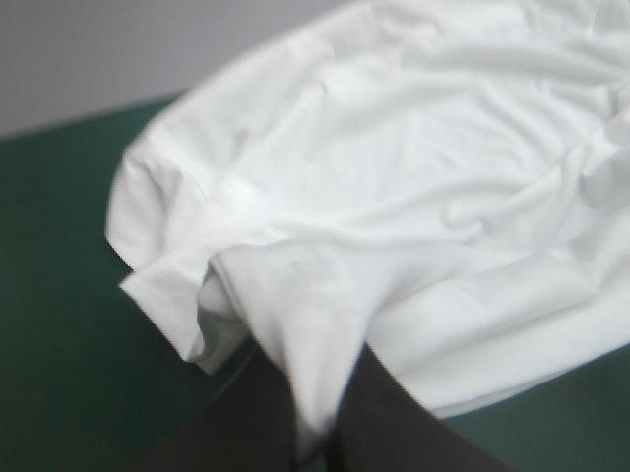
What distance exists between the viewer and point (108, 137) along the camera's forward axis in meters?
0.357

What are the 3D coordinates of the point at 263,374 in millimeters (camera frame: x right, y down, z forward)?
(-8, 28, 84)

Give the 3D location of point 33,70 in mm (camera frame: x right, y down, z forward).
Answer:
(-225, -115, 399)

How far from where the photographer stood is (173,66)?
408 mm

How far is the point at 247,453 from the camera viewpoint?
0.201 ft

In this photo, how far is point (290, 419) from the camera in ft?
0.237

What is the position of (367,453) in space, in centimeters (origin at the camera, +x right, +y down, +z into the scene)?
(0.7, 3.0, 6.1)

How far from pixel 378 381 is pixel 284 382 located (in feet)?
0.052

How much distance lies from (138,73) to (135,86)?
0.044ft

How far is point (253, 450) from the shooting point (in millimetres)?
62

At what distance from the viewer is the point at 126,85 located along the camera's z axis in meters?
0.397

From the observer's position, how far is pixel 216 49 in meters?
0.418

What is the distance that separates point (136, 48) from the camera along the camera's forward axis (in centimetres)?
41.4

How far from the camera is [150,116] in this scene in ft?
1.206
